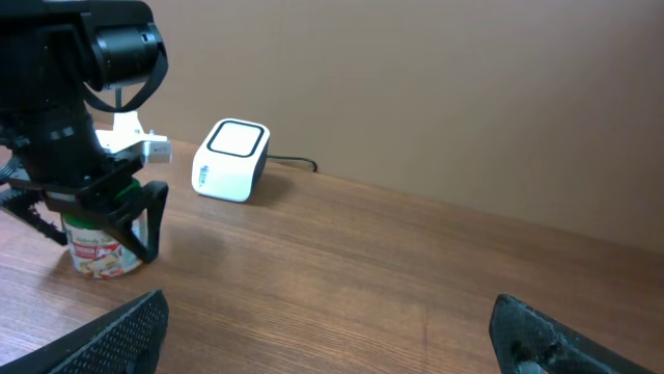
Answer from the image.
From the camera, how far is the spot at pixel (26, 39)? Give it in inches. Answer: 8.6 inches
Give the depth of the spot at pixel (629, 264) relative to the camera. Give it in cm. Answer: 53.3 centimetres
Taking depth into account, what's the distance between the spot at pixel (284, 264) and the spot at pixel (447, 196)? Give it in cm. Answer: 36.2 centimetres
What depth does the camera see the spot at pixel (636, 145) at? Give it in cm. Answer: 52.5 centimetres
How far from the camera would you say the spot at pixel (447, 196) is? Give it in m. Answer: 0.621 metres
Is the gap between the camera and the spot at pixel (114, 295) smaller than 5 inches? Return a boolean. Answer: false
